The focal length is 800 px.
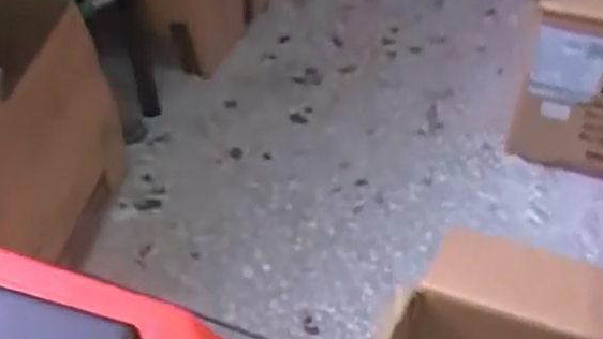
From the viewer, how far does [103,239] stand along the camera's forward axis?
4.093 feet

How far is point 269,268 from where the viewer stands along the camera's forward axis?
123.3 centimetres

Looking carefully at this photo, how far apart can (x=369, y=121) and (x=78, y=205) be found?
0.593 meters

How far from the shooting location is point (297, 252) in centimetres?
125.1

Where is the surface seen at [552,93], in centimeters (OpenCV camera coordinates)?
(37.6, -11.4, 120.3)

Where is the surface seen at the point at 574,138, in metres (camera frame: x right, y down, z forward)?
(0.424, -0.047, 1.243)

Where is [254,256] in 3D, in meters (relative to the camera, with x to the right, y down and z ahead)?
(-0.072, 0.134, 1.237)

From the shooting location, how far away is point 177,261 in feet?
4.116

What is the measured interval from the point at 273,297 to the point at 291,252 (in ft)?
0.307

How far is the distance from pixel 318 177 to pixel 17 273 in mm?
719

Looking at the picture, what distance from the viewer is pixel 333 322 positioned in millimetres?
1150

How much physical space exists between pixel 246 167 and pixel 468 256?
591mm

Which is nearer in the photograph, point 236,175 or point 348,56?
point 236,175

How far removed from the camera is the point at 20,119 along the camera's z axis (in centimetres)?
97.6

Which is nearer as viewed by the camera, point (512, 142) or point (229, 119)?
point (512, 142)

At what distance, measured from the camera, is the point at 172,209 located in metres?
1.334

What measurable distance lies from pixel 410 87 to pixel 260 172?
31.6 cm

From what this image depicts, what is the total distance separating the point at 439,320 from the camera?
2.697ft

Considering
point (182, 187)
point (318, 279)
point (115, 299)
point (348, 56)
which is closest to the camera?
point (115, 299)

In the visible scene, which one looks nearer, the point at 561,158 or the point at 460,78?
the point at 561,158

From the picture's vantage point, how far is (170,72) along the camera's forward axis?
155.9 cm

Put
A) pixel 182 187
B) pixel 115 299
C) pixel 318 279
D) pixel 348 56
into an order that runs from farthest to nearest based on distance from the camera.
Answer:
pixel 348 56
pixel 182 187
pixel 318 279
pixel 115 299

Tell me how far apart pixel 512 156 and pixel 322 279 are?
1.283ft
